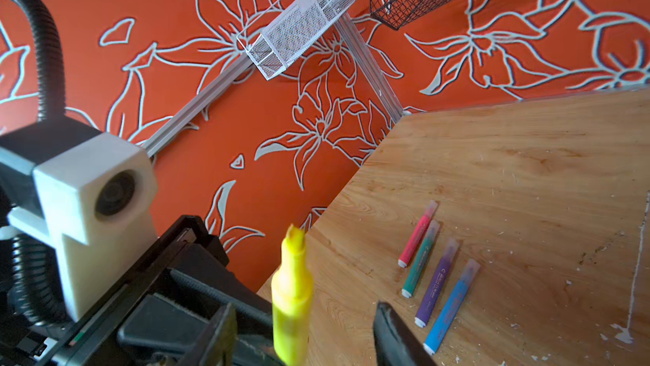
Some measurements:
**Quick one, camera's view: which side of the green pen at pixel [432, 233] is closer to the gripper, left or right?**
left

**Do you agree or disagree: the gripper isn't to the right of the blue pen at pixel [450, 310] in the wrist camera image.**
agree

